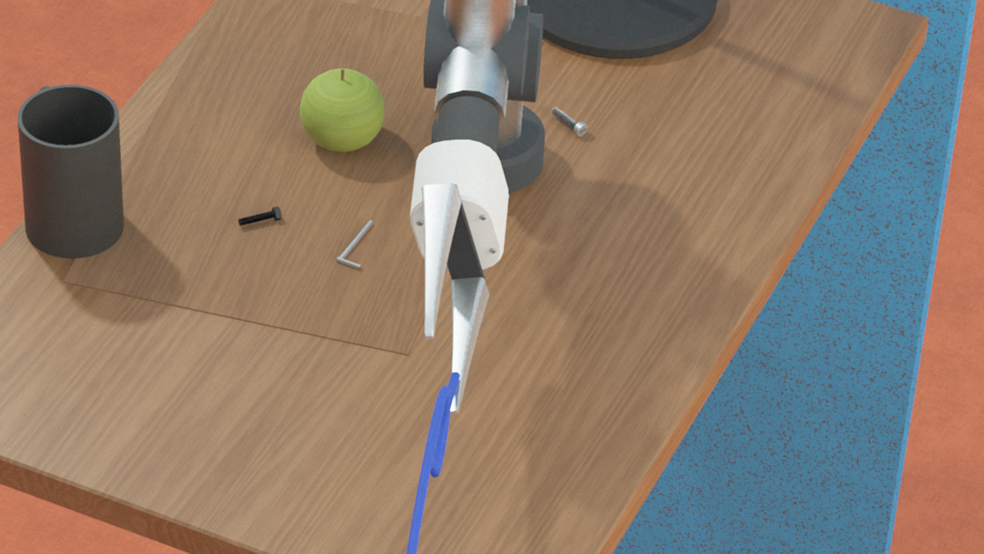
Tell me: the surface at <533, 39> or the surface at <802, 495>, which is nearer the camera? the surface at <533, 39>
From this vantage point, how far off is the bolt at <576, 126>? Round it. around 9 ft
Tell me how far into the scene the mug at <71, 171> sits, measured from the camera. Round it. around 8 ft
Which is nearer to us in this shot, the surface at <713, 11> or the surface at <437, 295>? the surface at <437, 295>
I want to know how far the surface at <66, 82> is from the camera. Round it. around 14 ft
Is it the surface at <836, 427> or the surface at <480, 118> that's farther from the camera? the surface at <836, 427>
